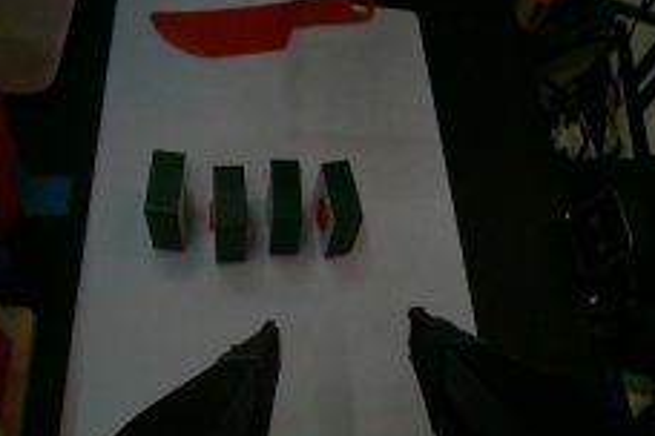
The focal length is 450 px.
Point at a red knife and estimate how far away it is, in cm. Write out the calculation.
Pixel: (268, 24)
Opposite edges: (166, 37), (372, 16)
Apparent span = √((372 − 166)² + (37 − 16)²) = 207 px
True span ≈ 17.4 cm
Distance from the camera = focal length × true span / apparent span = 450 × 17.4 / 207 = 37.8 cm
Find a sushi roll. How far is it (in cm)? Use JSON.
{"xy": [231, 216], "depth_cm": 26.9}
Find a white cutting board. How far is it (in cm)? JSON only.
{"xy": [417, 253], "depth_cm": 32.8}
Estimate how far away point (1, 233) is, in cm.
27.3
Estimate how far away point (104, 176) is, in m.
0.299
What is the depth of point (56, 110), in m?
0.309
